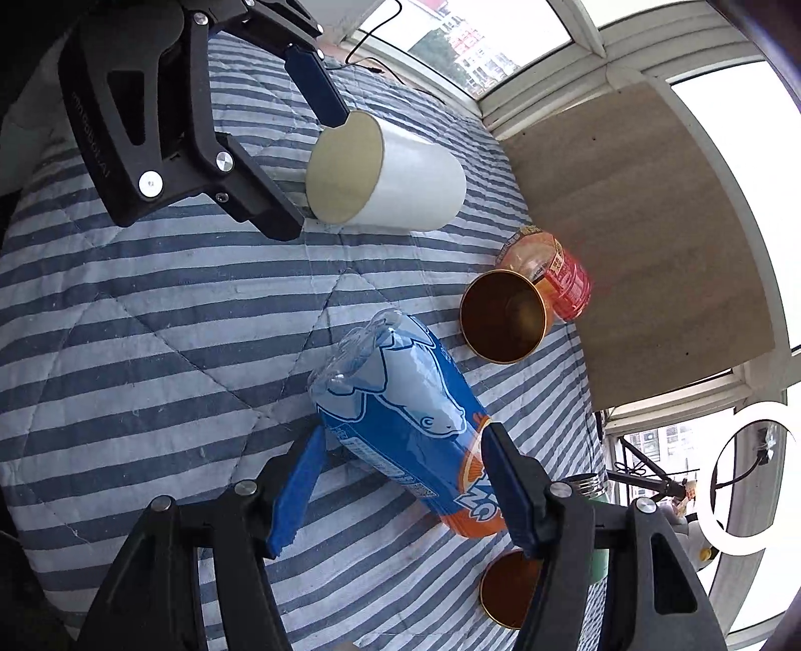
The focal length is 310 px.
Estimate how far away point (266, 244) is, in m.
0.154
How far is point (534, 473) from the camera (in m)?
0.083
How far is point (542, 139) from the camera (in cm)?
45.5
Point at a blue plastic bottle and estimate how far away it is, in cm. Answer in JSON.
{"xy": [401, 426], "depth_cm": 11.9}
